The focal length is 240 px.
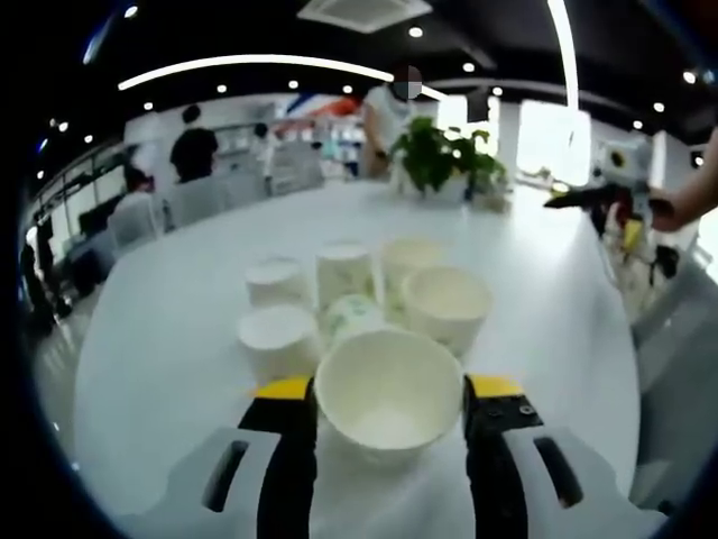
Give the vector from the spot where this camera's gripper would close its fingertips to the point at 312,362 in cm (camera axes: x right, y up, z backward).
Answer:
(-4.4, -0.7, -2.2)

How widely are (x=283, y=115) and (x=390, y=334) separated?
5.507m

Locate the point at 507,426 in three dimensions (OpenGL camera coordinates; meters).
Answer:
(0.042, -0.051, -0.061)

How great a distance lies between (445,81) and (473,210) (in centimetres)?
494.6

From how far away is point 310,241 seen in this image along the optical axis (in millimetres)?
491

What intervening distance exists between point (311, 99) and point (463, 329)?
5818 mm

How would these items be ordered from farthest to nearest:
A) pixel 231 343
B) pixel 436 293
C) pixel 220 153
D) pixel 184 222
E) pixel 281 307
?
pixel 220 153 → pixel 184 222 → pixel 231 343 → pixel 436 293 → pixel 281 307

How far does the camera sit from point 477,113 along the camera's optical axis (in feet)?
5.667

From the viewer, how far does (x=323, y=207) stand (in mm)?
757

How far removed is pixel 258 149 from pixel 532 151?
526.5 cm

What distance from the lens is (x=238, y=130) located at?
11.227ft

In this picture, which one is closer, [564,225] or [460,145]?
[460,145]

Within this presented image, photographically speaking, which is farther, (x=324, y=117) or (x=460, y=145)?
(x=324, y=117)

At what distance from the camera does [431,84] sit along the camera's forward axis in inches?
154.81

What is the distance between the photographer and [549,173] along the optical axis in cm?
319.3

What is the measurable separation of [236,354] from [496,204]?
0.838m

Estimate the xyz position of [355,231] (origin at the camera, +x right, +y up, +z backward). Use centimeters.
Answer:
(-6.3, 10.0, -54.0)

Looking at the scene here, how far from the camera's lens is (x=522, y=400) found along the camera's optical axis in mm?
75

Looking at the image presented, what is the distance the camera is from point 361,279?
0.771 ft

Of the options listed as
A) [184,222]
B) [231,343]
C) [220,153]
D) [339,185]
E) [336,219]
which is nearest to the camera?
[231,343]

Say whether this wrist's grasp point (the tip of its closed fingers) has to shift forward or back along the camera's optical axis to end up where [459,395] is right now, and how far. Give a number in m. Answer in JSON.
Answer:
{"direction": "back", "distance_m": 0.027}

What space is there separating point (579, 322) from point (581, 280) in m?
0.168

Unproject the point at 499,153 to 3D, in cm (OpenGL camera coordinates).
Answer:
(253.9, 264.9, -423.7)

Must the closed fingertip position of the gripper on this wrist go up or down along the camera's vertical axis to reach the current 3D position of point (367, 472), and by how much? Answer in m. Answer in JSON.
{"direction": "down", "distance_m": 0.090}

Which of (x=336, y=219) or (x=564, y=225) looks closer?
(x=336, y=219)

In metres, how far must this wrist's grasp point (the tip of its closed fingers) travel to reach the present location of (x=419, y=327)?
0.051

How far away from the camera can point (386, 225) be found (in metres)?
0.585
